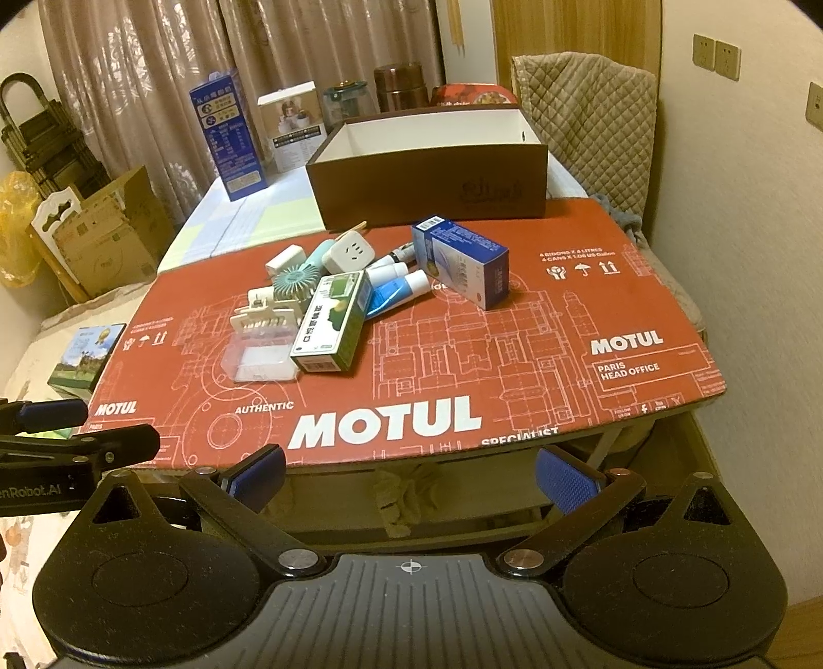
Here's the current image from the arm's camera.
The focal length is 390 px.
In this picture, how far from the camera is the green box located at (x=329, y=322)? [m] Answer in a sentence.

The camera sees the green box located at (x=329, y=322) at a depth of 0.380 metres.

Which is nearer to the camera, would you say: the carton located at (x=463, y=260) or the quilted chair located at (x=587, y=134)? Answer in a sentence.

Weighing the carton located at (x=463, y=260) against the quilted chair located at (x=587, y=134) for camera distance, the nearer is the carton.

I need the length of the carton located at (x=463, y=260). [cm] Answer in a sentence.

Along its longest axis, the carton located at (x=463, y=260) measures 12.9 centimetres.

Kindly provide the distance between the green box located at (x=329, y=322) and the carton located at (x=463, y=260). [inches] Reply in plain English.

Straight-line distance, the green box located at (x=329, y=322) to the carton located at (x=463, y=260): 5.9 inches.

